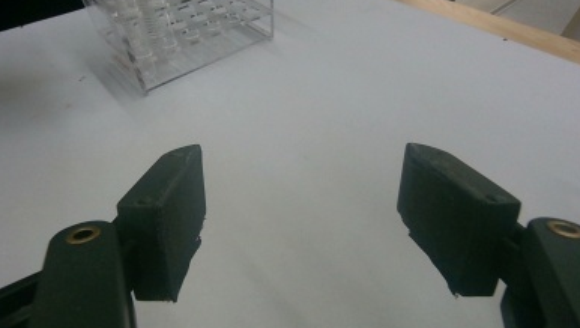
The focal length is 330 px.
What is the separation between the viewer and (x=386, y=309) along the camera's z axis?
0.572 ft

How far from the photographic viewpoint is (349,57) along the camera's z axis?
337mm

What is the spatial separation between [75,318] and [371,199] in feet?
0.637

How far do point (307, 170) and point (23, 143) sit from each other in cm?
22.6

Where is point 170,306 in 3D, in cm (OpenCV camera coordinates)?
(-6.5, 7.7, 17.3)

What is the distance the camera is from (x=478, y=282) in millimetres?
77

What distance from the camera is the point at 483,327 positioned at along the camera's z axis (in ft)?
0.556

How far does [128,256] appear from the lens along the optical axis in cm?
6.8

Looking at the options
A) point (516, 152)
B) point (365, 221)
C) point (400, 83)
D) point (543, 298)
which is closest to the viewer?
point (543, 298)

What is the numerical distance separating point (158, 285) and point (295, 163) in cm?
17.4

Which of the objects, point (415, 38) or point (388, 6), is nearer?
point (415, 38)

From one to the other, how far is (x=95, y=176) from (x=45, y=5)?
363 mm

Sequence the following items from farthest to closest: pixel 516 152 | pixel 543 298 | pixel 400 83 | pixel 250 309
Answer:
pixel 400 83 → pixel 516 152 → pixel 250 309 → pixel 543 298

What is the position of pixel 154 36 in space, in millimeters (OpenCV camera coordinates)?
(-115, -107, 272)

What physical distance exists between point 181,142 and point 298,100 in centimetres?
10.7

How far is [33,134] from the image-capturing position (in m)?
0.257

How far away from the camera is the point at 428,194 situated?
0.088 meters

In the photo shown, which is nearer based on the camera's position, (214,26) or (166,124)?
(166,124)

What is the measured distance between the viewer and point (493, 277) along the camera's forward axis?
7.6 cm

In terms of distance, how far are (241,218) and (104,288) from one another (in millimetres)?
156

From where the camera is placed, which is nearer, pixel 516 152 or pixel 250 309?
pixel 250 309

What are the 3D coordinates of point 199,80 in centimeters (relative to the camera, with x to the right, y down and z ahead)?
(-8.6, -7.9, 30.8)

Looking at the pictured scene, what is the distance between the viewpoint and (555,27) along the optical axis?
5.974ft
